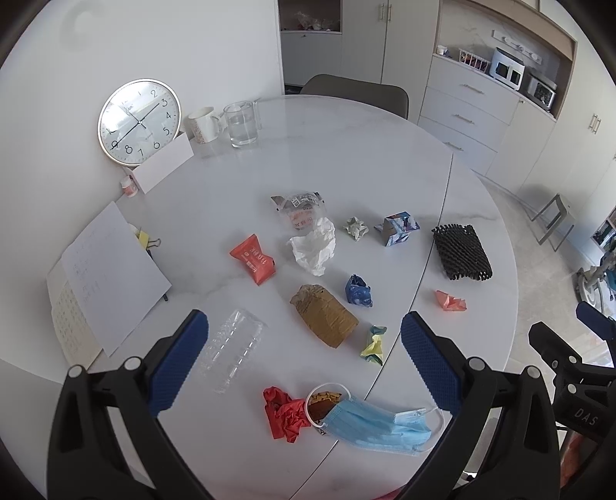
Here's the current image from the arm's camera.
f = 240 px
What distance is there between the white tissue seen at [314, 250] and the chair seen at [354, 90]? Round it.
Answer: approximately 78 cm
how far the clock seen at [139, 121] from the orange wrapper seen at [253, 260]
Round it.
Answer: approximately 53 cm
In three-dimensional space, how far apart are the blue face mask seen at [377, 423] and the pink scrap seen at [449, 301]? Round it.
Answer: approximately 23 cm
please estimate depth for the white mug seen at [202, 125]
Round it.
Answer: approximately 60 cm
The white tissue seen at [314, 250] closer than the brown packet seen at [322, 321]?
Answer: no
